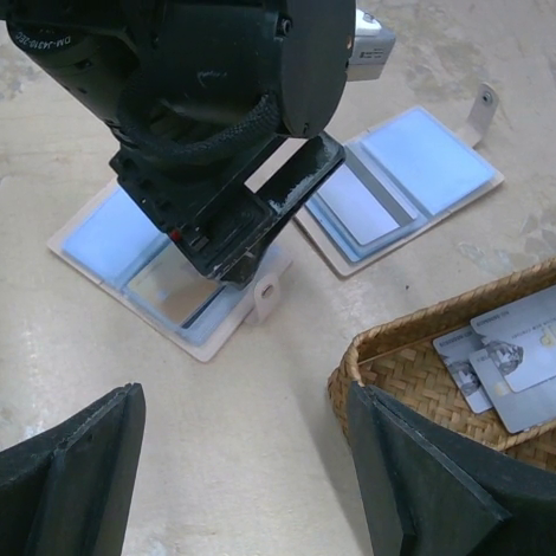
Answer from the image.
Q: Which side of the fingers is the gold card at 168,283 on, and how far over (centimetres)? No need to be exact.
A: 6 to the left
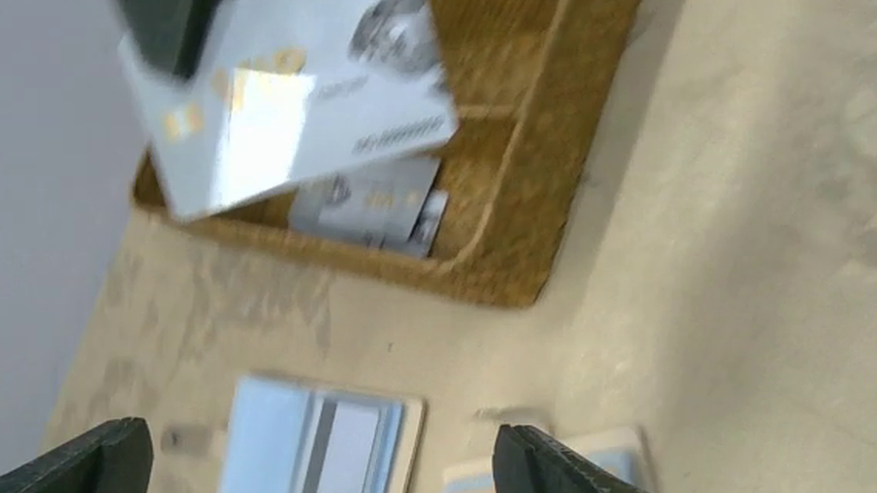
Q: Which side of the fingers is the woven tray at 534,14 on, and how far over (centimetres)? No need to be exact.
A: 11 to the right
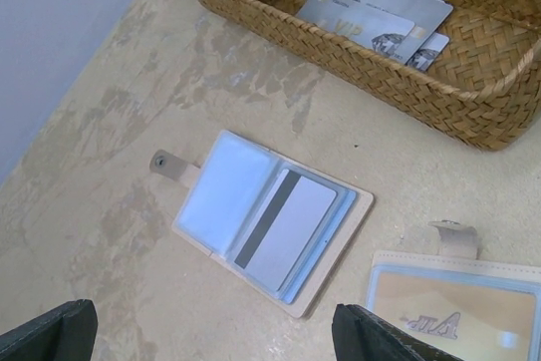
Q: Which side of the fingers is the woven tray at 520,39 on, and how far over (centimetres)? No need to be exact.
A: 20 to the right
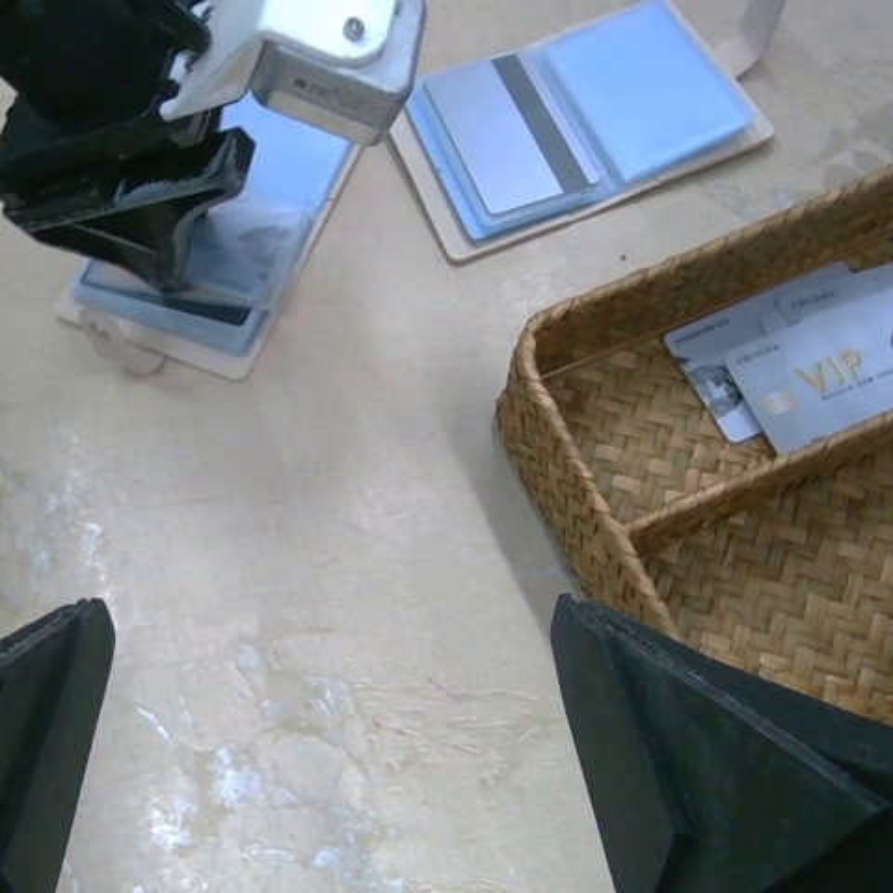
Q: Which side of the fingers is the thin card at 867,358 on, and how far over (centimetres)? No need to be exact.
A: 22 to the right
